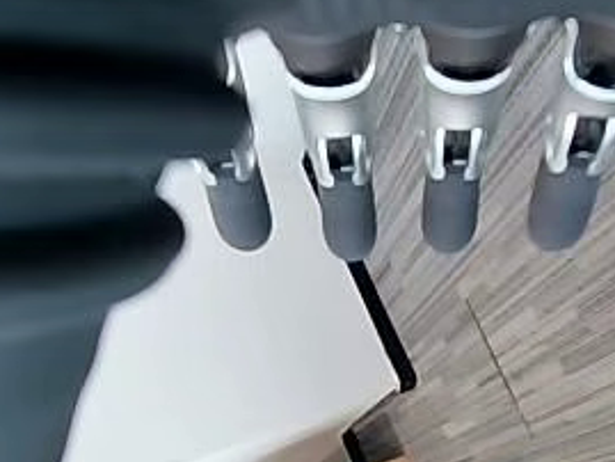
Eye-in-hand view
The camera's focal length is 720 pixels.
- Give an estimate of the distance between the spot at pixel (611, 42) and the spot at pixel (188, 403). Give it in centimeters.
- approx. 142.2 centimeters
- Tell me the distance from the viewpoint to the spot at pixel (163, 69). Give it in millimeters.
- approx. 75 millimeters
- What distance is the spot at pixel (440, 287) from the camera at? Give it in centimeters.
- approx. 140.3 centimeters
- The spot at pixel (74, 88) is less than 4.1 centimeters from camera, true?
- no
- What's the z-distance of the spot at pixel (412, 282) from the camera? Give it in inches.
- approx. 59.0 inches
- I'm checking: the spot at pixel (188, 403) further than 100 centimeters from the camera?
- yes
